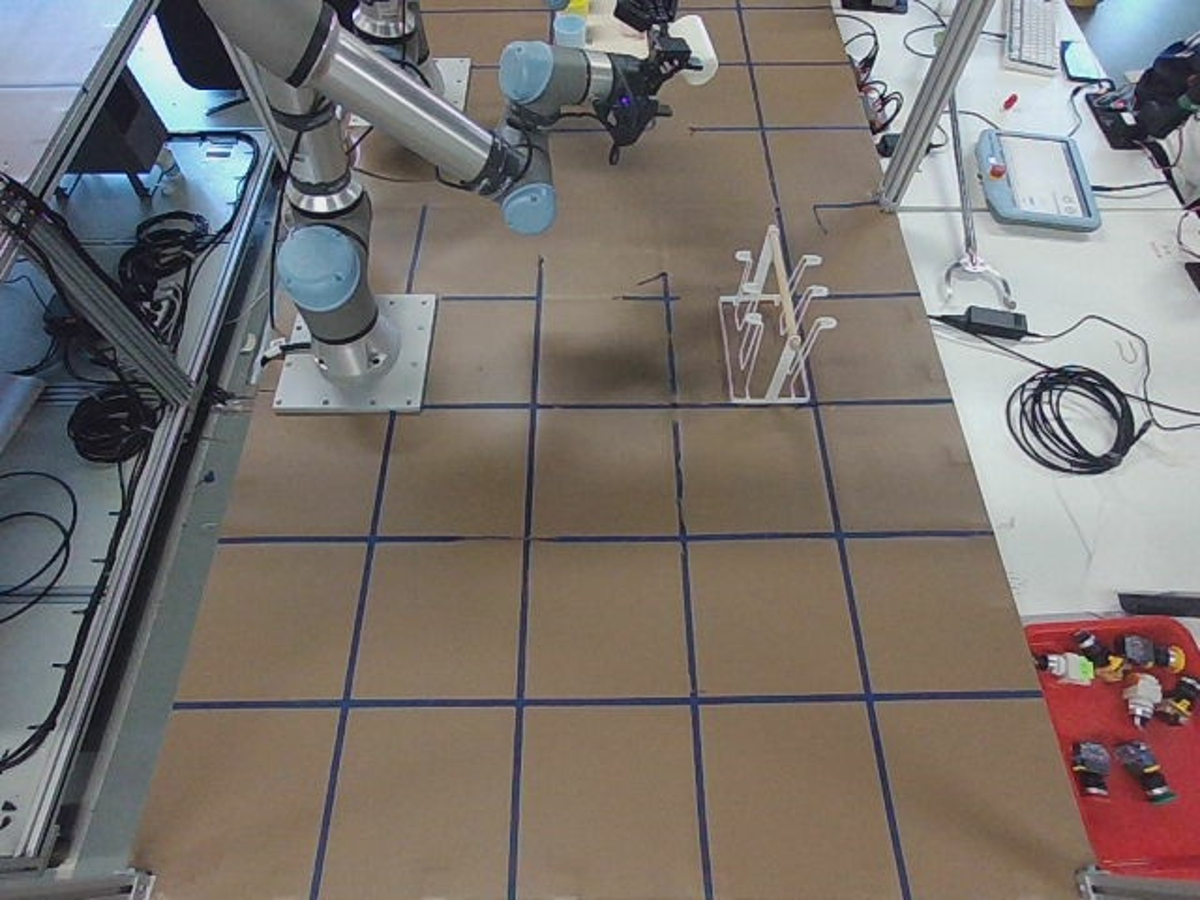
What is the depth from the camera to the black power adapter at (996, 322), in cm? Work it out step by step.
True span ≈ 11.2 cm
Opposite edges: (967, 317), (1026, 327)
Span in pixels = √((1026 − 967)² + (327 − 317)²) = 60 px
Focal length ≈ 690 px
Distance = focal length × true span ÷ span in pixels = 690 × 11.2 ÷ 60 = 128.8 cm
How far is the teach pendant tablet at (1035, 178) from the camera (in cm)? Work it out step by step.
True span ≈ 23.0 cm
Opposite edges: (981, 176), (1089, 181)
Span in pixels = √((1089 − 981)² + (181 − 176)²) = 108 px
Distance = focal length × true span ÷ span in pixels = 690 × 23.0 ÷ 108 = 146.9 cm
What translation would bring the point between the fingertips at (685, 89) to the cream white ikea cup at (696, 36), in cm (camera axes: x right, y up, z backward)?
1.9, 9.0, -0.9
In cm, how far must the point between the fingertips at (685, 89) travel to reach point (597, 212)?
33.9
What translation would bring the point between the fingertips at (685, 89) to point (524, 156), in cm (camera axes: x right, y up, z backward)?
-24.0, -18.5, 18.5
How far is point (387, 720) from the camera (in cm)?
93.6
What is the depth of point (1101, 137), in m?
1.62
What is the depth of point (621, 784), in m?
0.89
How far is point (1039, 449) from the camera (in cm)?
121.8
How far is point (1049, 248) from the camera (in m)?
1.45
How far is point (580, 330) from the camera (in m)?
1.26
